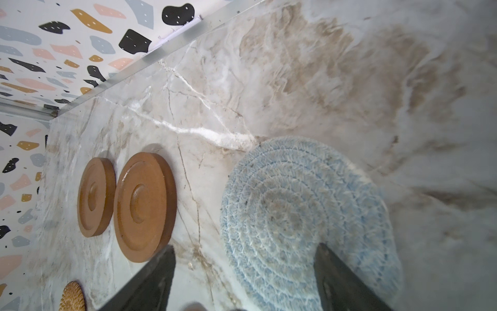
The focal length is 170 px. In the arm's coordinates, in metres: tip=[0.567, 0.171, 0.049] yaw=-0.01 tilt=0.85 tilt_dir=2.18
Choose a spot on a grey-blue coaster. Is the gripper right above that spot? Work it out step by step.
Grey-blue coaster: at (295, 215)
Where the gripper would land: (264, 243)
Error right in the image: about 0.021 m
Error up in the image: about 0.018 m
Image right, in the arm's axes = (cos(yaw), sin(yaw)) = (cos(-0.01), sin(-0.01)) = (1.000, -0.010)
Image up, in the arm's axes = (-sin(yaw), cos(yaw)) = (0.010, 1.000)
Move = error right * image right + error up * image up = 0.021 * (1.000, -0.010) + 0.018 * (0.010, 1.000) = (0.021, 0.018) m
New position = tip + move = (0.567, 0.171) + (0.021, 0.018) = (0.588, 0.189) m
Distance to move = sqrt(0.021^2 + 0.018^2) = 0.028 m
Lined up (within 0.02 m)? 0.028 >= 0.02, so no
